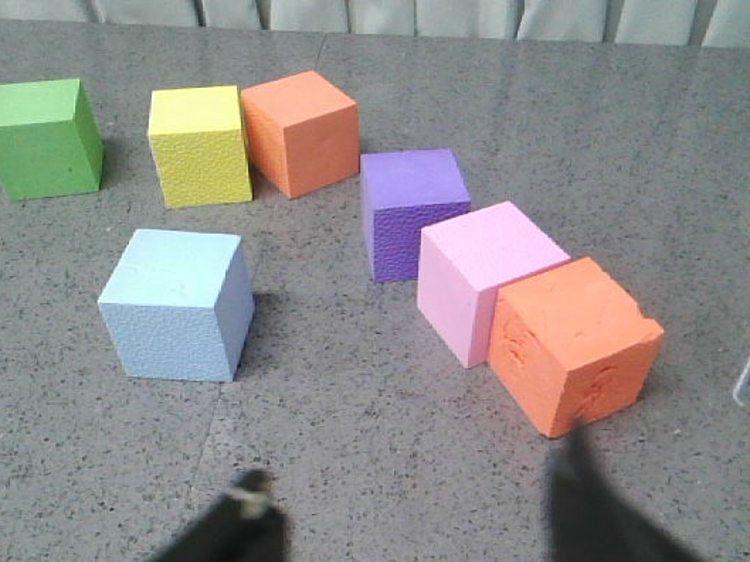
[request] Should the hand be moved left or right to match up with the resting block at pixel (x=177, y=303)?
[reply] left
[request] How far is it, along the gripper's heading, from the fingertips to the resting block at pixel (x=177, y=303)? [centimetres]
[reply] about 23.6cm
